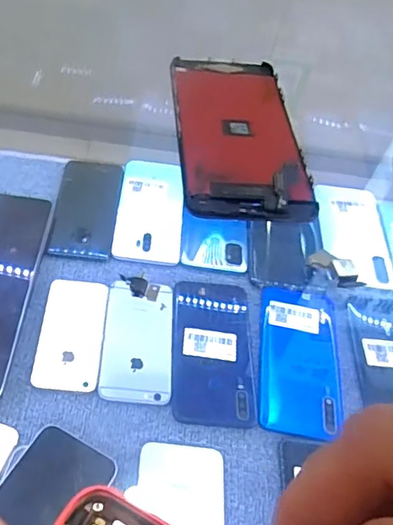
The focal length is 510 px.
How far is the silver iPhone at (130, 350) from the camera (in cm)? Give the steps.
Edges: (152, 283), (140, 404)
Actual size across the view ≈ 11.7 cm
Size in the image = sqrt((152 - 140)^2 + (404 - 283)^2) = 122 px
Depth = focal length * actual size / size in the image = 510 * 11.7 / 122 = 48.9 cm
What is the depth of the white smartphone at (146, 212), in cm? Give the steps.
Edges: (148, 161), (148, 262)
Actual size across the view ≈ 11.7 cm
Size in the image = 262 - 161 = 101 px
Depth = focal length * actual size / size in the image = 510 * 11.7 / 101 = 59.1 cm
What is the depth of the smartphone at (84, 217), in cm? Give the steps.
Edges: (92, 162), (77, 258)
Actual size across the view ≈ 11.4 cm
Size in the image = sqrt((92 - 77)^2 + (258 - 162)^2) = 97 px
Depth = focal length * actual size / size in the image = 510 * 11.4 / 97 = 59.9 cm
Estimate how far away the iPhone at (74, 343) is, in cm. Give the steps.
Edges: (76, 280), (62, 391)
Actual size across the view ≈ 10.7 cm
Size in the image = sqrt((76 - 62)^2 + (391 - 280)^2) = 112 px
Depth = focal length * actual size / size in the image = 510 * 10.7 / 112 = 48.7 cm
